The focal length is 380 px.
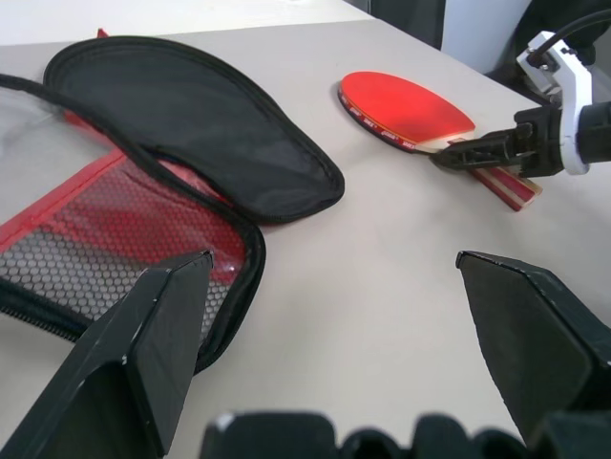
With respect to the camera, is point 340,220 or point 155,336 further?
point 340,220

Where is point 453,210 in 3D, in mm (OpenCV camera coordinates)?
(135, -19, 341)

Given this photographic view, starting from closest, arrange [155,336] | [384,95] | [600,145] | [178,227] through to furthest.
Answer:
[155,336] < [178,227] < [600,145] < [384,95]

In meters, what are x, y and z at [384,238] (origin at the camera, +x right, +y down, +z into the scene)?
(0.060, 0.005, 0.286)

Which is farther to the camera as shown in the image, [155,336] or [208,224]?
[208,224]

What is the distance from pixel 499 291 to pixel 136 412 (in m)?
0.077

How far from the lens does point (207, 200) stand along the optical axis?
219 millimetres

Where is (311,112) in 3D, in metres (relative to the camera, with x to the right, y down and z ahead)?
(0.007, -0.126, 0.397)

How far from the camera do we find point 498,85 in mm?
656

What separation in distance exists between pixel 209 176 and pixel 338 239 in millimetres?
99

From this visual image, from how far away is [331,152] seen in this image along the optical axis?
0.353m

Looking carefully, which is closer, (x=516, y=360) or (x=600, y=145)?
(x=516, y=360)

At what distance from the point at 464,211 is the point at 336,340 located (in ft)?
0.663

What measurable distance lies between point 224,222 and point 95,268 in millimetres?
75

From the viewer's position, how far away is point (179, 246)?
0.641ft

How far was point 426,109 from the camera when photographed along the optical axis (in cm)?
44.3

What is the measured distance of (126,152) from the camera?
0.717ft

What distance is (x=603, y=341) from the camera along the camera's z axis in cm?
6.0

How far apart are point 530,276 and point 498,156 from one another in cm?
30.3

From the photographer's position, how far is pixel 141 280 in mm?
74

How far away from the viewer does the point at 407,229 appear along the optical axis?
302 mm

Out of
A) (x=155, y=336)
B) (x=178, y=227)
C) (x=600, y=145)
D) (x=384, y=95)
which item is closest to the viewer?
(x=155, y=336)

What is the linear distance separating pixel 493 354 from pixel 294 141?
0.871ft
